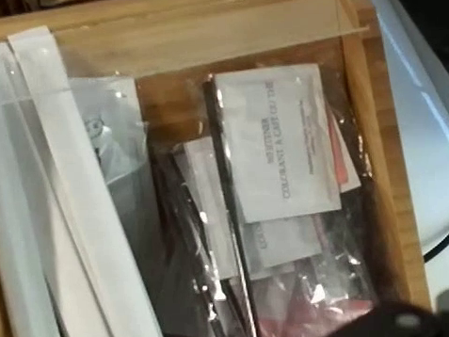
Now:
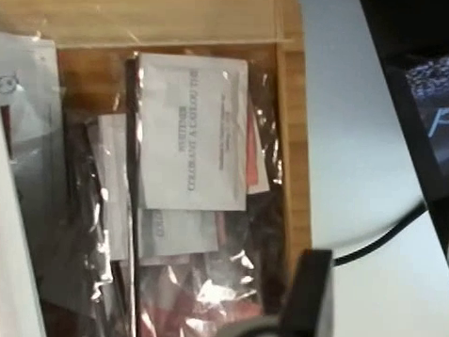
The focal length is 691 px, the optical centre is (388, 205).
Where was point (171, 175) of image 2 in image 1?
[265, 186]
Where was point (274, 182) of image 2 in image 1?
[364, 176]
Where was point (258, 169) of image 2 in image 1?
[346, 167]
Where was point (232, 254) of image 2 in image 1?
[335, 254]
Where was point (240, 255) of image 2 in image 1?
[344, 254]
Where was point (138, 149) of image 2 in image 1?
[229, 167]
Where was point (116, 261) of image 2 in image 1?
[225, 279]
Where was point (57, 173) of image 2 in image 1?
[150, 208]
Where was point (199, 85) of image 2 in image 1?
[276, 95]
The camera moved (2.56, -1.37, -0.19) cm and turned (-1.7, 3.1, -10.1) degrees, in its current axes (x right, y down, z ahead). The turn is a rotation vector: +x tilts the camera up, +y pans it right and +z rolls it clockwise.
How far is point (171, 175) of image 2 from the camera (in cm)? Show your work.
In image 1: (265, 186)
Lens distortion: small
With the camera's turn undone = (265, 186) rotated by (1.7, -3.1, 10.1) degrees = (233, 140)
Disparity in x = 233 − 171 = 62 px
Pixels from centre = 233 − 388 = -155 px
Depth = (focal length × move right − pixels from centre × move ahead) / disparity = (691 × 2.56 − (-155) × (-0.19)) / 62 = (1768.96 − 29.45) / 62 = 1739.51 / 62 = 28.1 cm
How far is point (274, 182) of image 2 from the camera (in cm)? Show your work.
In image 1: (364, 176)
Lens distortion: small
With the camera's turn undone = (364, 176) rotated by (1.7, -3.1, 10.1) degrees = (334, 148)
Disparity in x = 334 − 274 = 60 px
Pixels from centre = 334 − 388 = -54 px
Depth = (focal length × move right − pixels from centre × move ahead) / disparity = (691 × 2.56 − (-54) × (-0.19)) / 60 = (1768.96 − 10.26) / 60 = 1758.7 / 60 = 29.3 cm
